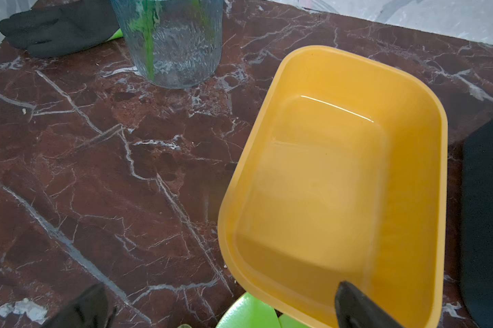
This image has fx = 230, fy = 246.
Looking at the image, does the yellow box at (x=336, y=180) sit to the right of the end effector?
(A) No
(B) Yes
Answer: (B) Yes
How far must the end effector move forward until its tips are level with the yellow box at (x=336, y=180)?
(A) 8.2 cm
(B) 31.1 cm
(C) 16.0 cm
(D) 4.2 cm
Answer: (C) 16.0 cm
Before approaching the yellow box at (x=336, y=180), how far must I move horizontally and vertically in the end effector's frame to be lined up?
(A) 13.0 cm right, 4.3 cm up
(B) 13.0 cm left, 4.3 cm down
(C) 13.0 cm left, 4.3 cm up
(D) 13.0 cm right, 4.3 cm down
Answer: (D) 13.0 cm right, 4.3 cm down
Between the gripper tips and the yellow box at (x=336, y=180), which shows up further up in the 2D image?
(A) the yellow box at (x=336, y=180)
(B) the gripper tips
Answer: (A) the yellow box at (x=336, y=180)
